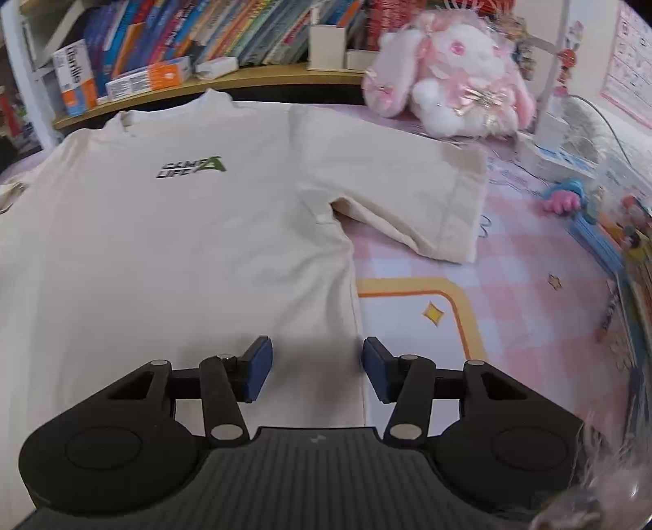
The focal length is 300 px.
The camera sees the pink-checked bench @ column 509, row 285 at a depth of 194 millimetres.
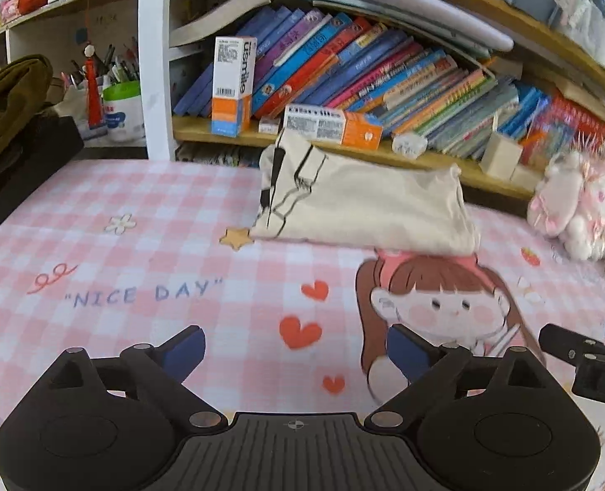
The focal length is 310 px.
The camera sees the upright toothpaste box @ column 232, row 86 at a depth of 366 millimetres.
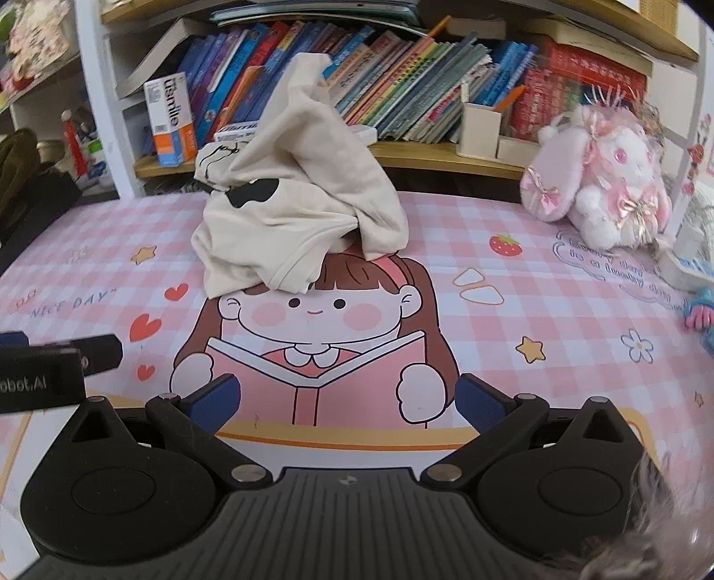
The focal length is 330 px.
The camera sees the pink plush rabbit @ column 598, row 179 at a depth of 278 millimetres.
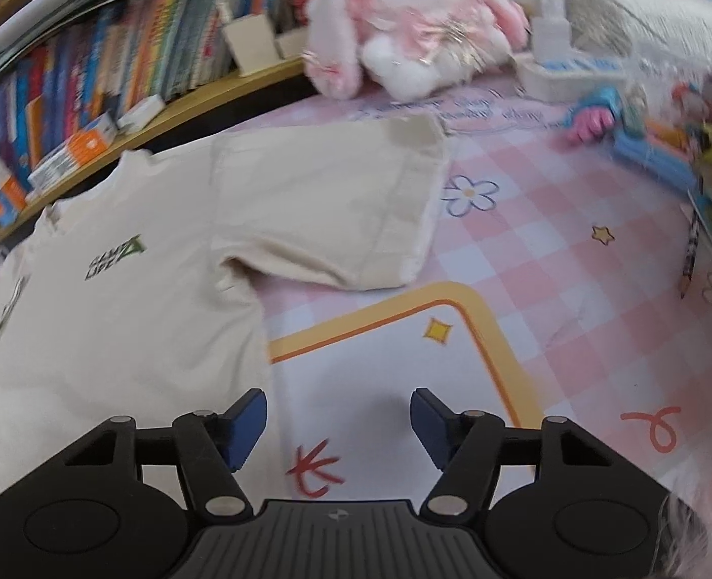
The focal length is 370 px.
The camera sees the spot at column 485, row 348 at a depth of 176 millimetres.
